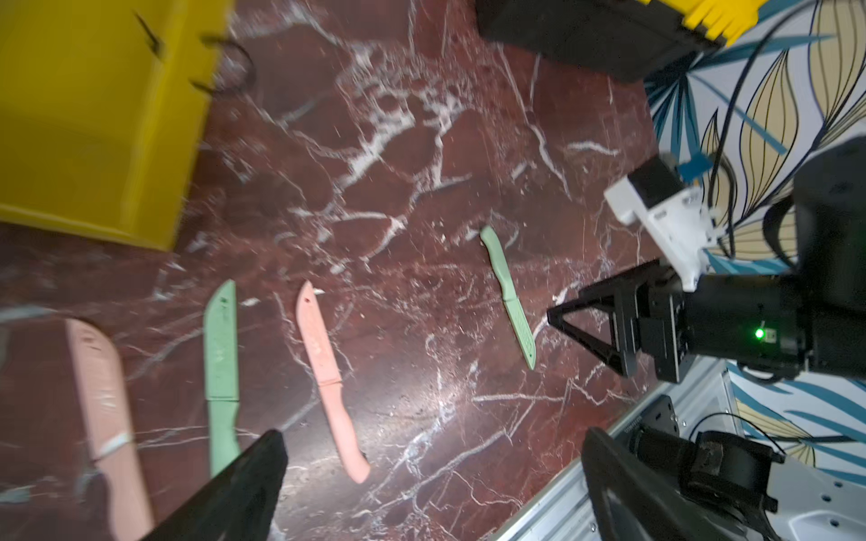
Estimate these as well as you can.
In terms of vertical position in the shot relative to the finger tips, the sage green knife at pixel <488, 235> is further up.
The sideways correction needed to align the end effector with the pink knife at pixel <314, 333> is 102 mm to the left.
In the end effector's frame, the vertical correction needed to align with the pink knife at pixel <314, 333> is 77 mm down.
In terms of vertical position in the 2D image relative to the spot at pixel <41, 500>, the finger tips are further up.
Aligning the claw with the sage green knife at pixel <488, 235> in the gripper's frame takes 66 mm to the right and 38 mm down.
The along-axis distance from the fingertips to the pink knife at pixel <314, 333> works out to 149 mm.
